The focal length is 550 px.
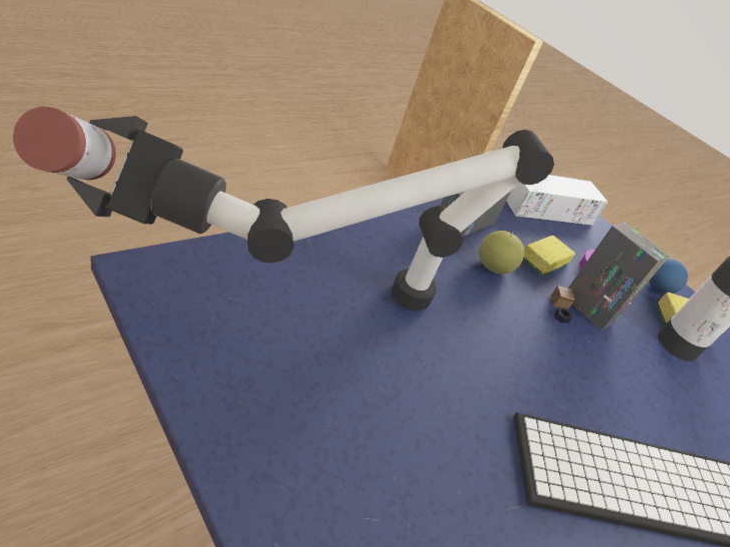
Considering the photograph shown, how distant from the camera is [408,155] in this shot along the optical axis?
2796mm

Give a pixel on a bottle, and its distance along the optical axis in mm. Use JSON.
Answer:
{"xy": [63, 144], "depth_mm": 574}

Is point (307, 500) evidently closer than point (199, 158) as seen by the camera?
Yes

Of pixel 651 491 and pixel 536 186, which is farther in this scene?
pixel 536 186

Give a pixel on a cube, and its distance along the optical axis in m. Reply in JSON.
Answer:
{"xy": [562, 297], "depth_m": 0.976}

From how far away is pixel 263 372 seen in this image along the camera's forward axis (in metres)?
0.72

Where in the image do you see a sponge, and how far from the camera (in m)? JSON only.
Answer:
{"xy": [547, 255], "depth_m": 1.054}

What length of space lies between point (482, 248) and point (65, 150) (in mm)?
673

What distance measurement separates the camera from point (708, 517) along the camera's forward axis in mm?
717

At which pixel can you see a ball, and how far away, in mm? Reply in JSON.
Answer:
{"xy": [669, 276], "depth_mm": 1080}

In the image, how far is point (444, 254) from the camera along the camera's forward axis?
2.657 feet

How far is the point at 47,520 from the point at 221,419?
0.98 m

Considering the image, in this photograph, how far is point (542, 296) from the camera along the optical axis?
1.00 metres

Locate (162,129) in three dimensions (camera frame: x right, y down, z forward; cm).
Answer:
(-97.5, -69.5, 268.6)

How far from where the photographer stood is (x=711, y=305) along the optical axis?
911 millimetres

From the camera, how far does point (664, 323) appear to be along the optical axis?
1.04 meters

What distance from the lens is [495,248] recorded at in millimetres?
973

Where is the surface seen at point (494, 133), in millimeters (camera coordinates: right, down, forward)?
(556, -601, 2354)

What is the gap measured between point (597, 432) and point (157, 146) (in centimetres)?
69.1

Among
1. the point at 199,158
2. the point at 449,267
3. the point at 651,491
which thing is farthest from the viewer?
the point at 199,158

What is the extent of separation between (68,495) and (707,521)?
1371 mm
